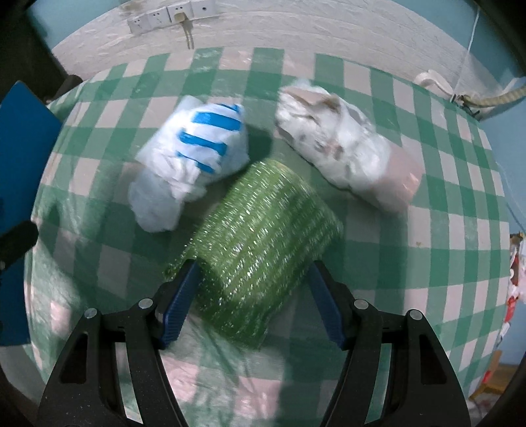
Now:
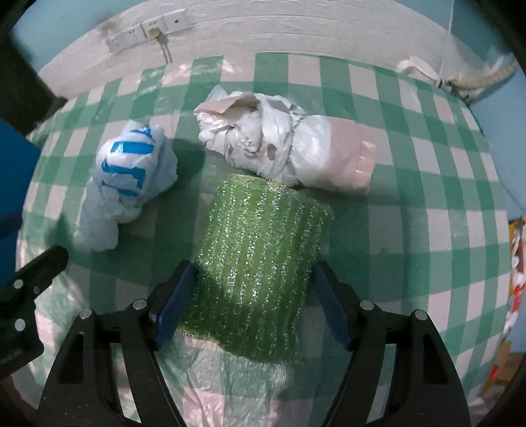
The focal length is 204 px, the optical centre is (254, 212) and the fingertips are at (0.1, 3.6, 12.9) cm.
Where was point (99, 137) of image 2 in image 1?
[143, 110]
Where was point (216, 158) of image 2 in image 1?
[283, 143]
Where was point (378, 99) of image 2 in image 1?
[415, 113]
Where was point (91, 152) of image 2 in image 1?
[132, 125]
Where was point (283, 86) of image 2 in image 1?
[339, 92]
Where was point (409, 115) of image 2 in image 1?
[437, 131]
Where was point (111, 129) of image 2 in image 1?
[157, 104]
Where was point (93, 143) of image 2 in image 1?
[134, 116]
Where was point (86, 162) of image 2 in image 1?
[126, 135]
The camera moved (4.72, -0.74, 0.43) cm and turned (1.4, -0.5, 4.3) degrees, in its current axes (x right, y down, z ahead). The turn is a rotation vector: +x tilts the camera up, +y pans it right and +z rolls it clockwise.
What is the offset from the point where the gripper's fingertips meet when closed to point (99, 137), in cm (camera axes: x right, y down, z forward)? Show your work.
Same point in image 1: (143, 110)
Lens distortion: too large to triangulate
Depth by eye ~ 15.0 cm
Right of the camera ~ -15.5 cm
Down from the camera ~ -7.6 cm
From the fingertips = (right, down, depth) - fingertips = (-15.5, -7.6, 15.0) - (0.1, 3.6, 12.9) = (-15.6, -11.2, 2.1) cm
Between the fingers? no
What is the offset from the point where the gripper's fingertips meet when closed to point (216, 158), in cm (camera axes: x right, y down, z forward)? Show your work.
Same point in image 1: (283, 143)
Lens distortion: small
Corrected for the turn = (283, 143) rotated by (-1.4, 0.5, -4.3) degrees = (280, 146)
Shift in x = 280 - 216 = 64 px
Pixels from centre = 280 - 254 = 26 px
Depth = (focal length * move right - pixels from centre * move ahead) / shift = (204 * 4.72 - 26 * 0.43) / 64 = (962.88 - 11.18) / 64 = 951.7 / 64 = 14.9 cm
Right of the camera ~ -2.9 cm
Down from the camera ~ -4.1 cm
From the fingertips = (right, down, depth) - fingertips = (-2.9, -4.1, 14.9) - (0.1, 3.6, 12.9) = (-3.0, -7.7, 2.0) cm
Between the fingers? no
